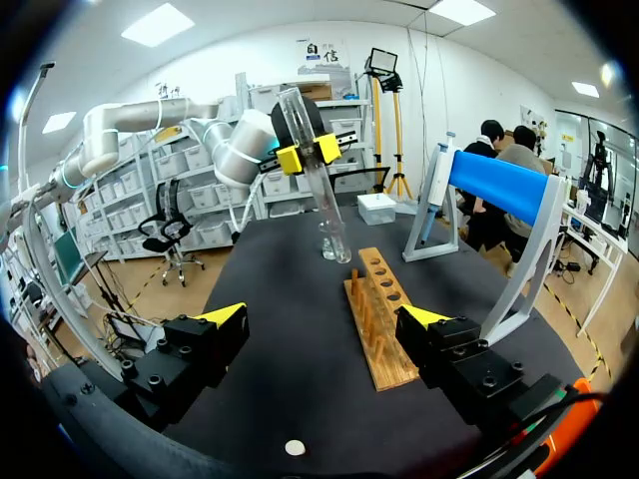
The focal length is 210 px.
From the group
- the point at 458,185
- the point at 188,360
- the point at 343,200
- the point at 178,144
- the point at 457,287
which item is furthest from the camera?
the point at 178,144

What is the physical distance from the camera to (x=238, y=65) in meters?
1.720

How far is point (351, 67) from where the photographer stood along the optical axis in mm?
1868

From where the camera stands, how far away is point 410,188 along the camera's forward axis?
8.356ft

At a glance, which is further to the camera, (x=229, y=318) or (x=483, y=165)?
(x=483, y=165)

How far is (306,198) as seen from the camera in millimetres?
2209

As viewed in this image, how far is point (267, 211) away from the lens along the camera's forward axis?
211.0 centimetres

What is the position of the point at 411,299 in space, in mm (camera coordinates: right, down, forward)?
(171, 129, 369)

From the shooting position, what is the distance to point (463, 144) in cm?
231.9

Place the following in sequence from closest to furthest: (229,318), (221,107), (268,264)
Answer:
(229,318) → (268,264) → (221,107)

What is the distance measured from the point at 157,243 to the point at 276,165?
1.886 meters

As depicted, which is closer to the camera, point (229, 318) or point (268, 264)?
point (229, 318)

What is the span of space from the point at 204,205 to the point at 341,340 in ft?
6.871

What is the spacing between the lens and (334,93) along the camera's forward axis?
2.006m

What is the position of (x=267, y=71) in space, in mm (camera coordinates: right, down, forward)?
(-639, -1840, 1808)

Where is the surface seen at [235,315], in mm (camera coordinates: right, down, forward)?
(-43, 40, 91)

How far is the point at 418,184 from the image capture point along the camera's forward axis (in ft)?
8.290

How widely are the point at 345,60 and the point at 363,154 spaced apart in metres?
1.199

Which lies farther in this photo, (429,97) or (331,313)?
(429,97)

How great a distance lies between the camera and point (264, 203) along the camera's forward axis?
2000 millimetres

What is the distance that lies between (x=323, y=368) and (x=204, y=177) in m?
2.522

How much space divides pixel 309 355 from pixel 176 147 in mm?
2776

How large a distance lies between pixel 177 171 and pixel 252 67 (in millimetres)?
1440
